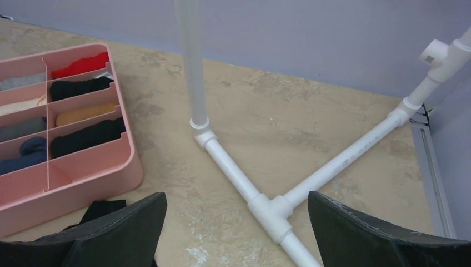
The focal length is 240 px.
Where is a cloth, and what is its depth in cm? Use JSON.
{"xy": [89, 64], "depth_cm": 46.7}
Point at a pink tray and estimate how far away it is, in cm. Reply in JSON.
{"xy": [51, 188], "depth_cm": 32.2}
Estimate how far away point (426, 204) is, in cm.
40.1
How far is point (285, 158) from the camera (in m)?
0.439
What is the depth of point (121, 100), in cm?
39.1
